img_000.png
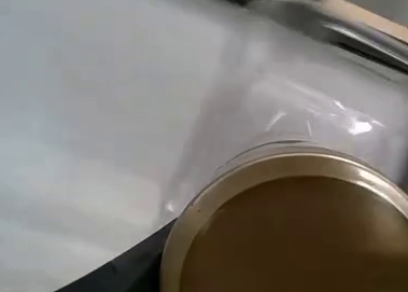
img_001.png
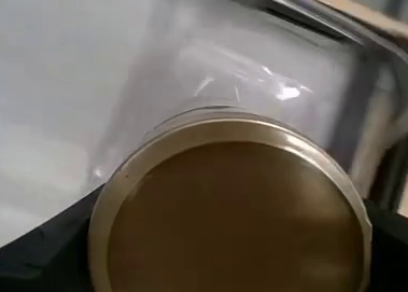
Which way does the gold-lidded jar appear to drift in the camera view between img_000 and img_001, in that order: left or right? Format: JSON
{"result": "left"}
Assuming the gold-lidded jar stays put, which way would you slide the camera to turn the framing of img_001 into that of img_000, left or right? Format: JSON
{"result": "left"}
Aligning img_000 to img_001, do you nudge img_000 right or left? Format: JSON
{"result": "left"}
